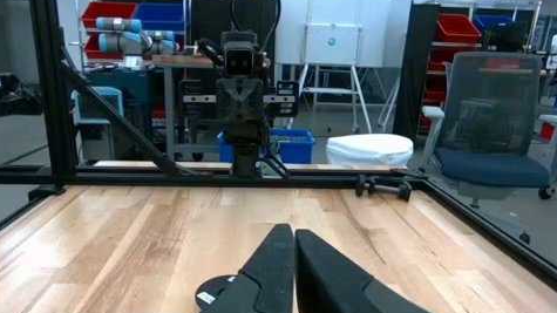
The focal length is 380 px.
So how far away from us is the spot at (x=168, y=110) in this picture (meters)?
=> 2.53 metres
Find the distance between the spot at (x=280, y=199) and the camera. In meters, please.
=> 0.70 metres
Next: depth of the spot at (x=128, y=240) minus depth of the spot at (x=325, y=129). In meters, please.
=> -4.56 metres
